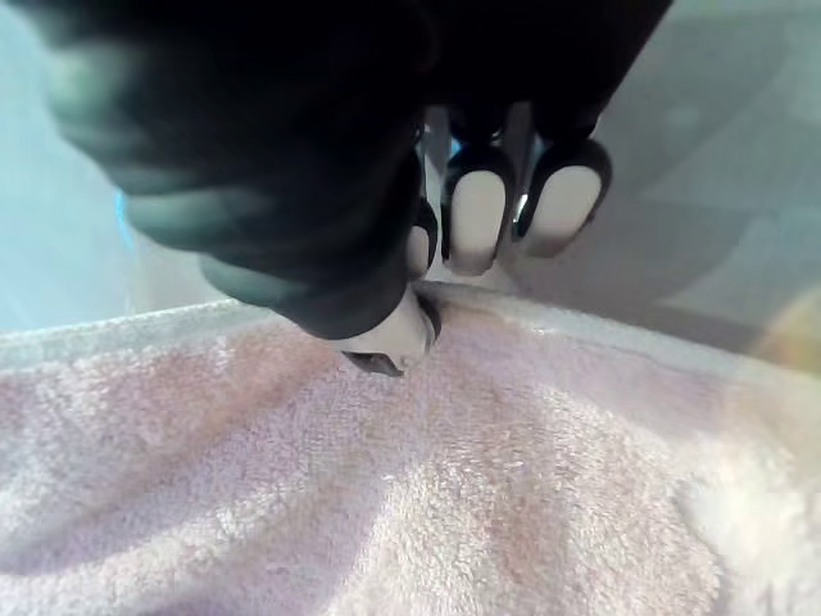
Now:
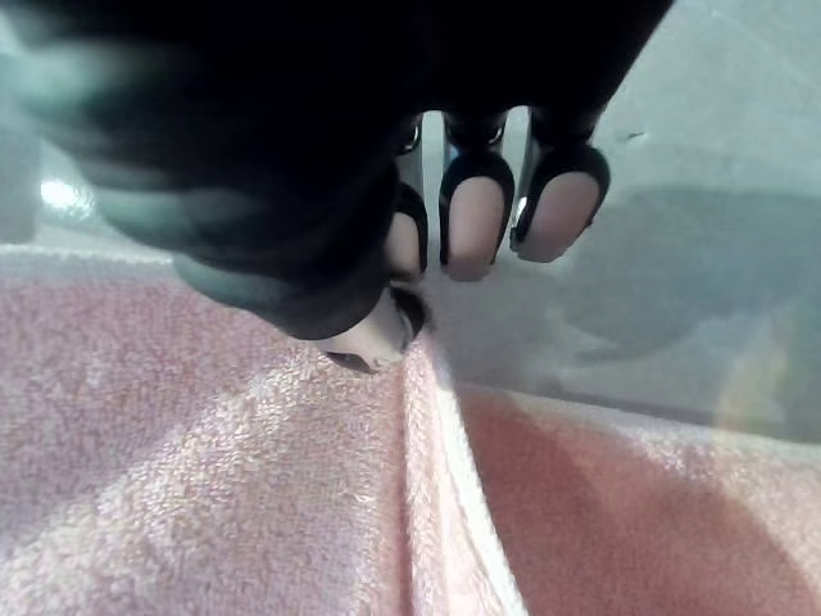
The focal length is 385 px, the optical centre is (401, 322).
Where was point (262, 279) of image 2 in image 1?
on the gripper
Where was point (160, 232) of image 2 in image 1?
on the gripper
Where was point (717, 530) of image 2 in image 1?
out of view
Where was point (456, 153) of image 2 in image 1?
on the gripper
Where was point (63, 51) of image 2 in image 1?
on the gripper
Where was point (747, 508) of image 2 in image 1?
out of view
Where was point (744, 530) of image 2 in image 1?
out of view
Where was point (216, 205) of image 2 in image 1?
on the gripper
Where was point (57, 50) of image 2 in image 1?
on the gripper
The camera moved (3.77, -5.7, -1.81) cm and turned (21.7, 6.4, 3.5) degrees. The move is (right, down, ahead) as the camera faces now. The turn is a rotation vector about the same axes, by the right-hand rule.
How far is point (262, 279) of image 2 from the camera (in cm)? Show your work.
In image 1: it moves with the camera, so can't triangulate
Estimated depth ≈ 6.3 cm
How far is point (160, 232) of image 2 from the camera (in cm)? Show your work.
In image 1: it moves with the camera, so can't triangulate
Estimated depth ≈ 5.2 cm
